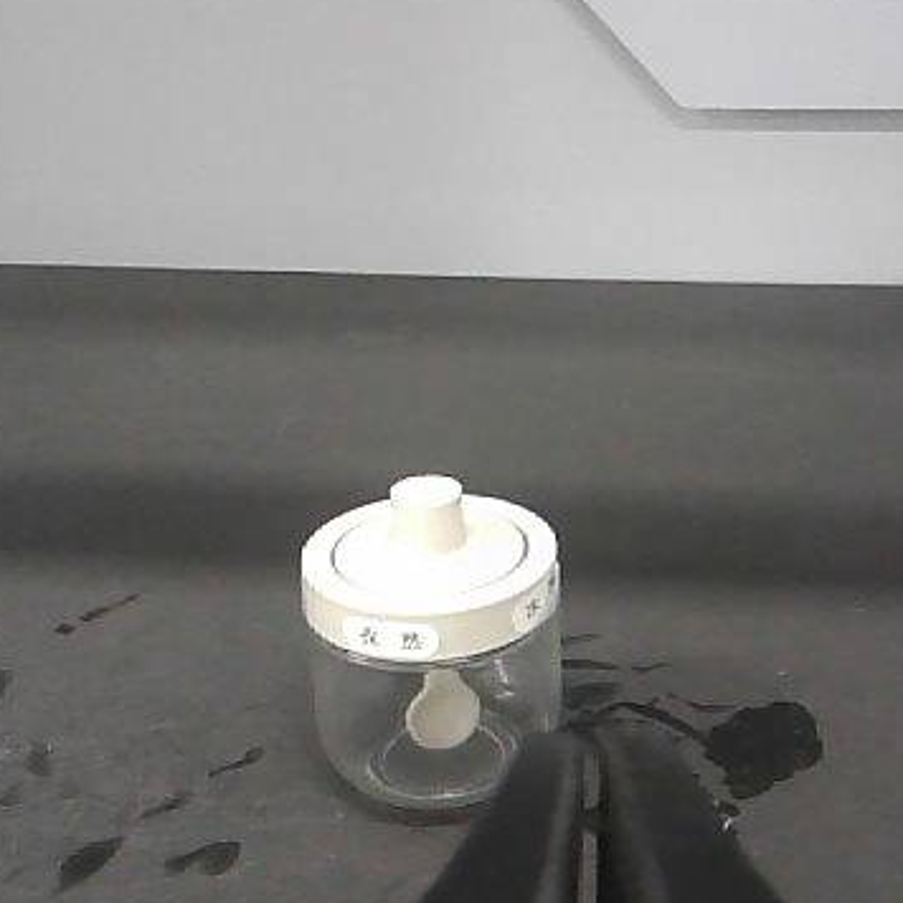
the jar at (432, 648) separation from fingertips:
24.1 centimetres.
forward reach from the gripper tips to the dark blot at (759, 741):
27.4 centimetres.
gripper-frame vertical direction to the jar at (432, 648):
Down.
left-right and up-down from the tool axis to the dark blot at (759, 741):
Right 5.9 centimetres; down 15.9 centimetres.
